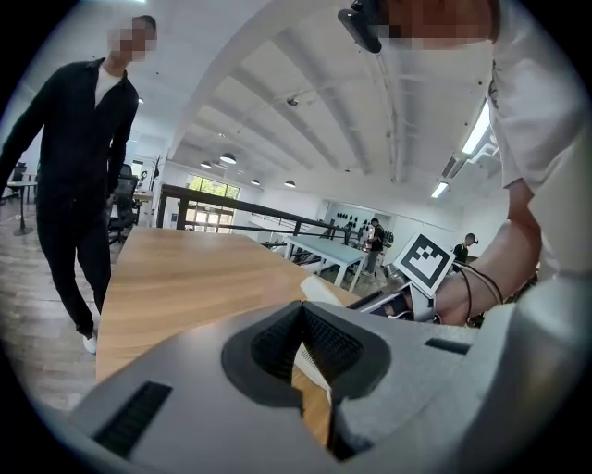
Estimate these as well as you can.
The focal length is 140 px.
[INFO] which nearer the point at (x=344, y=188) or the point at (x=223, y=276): The point at (x=223, y=276).
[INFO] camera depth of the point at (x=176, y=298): 0.27 m.
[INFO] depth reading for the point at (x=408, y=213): 4.49 m.
